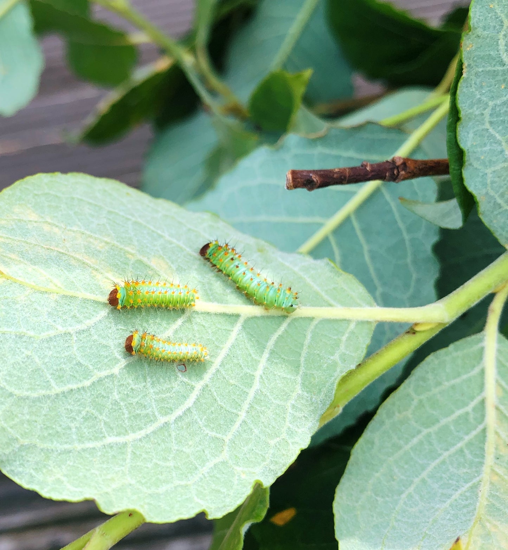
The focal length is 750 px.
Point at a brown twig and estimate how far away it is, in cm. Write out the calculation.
Location: (367, 173)
Edges: (285, 181), (448, 165)
Apparent size = sqrt((448 - 285)**2 + (181 - 165)**2) = 164 px
Real size ~ 2.1 cm
Depth = focal length * real size / apparent size = 750 * 2.1 / 164 = 9.6 cm
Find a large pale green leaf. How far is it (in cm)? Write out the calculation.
Location: (354, 241)
Edges: (264, 146), (411, 304)
Apparent size = sqrt((411 - 264)**2 + (304 - 146)**2) = 216 px
Real size ~ 3.5 cm
Depth = focal length * real size / apparent size = 750 * 3.5 / 216 = 12.2 cm
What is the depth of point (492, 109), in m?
0.092
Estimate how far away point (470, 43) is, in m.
0.091
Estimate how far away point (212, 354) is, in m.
0.095
